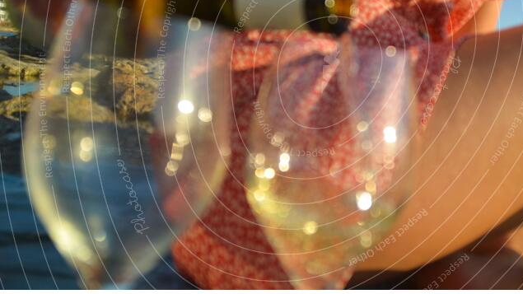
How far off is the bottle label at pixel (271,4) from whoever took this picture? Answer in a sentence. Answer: The bottle label at pixel (271,4) sits about 555 mm away.
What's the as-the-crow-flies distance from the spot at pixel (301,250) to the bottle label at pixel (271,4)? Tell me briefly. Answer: About 179 mm apart.
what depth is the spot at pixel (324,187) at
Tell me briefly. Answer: Maybe 582 mm.
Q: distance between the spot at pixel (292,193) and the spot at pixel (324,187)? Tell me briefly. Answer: roughly 23 mm
